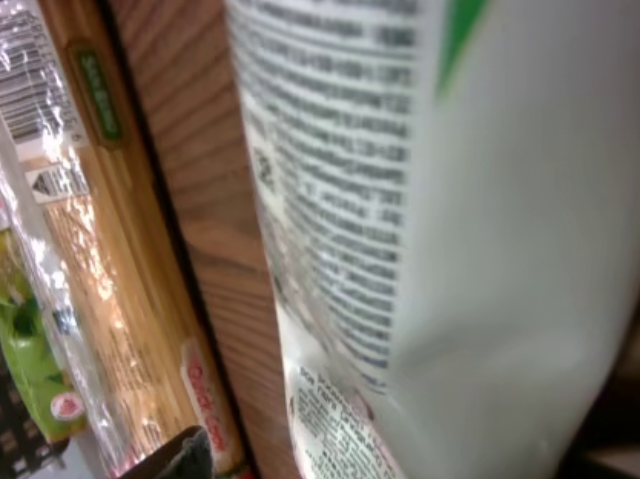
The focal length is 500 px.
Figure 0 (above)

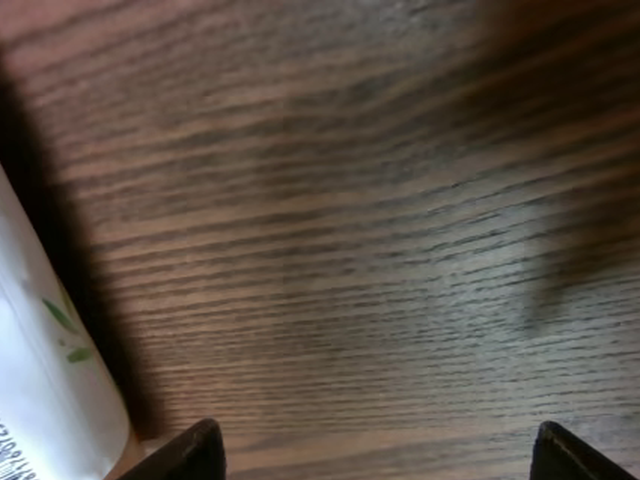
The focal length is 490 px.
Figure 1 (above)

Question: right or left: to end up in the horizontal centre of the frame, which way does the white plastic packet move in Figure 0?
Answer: left

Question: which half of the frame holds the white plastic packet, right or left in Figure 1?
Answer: left

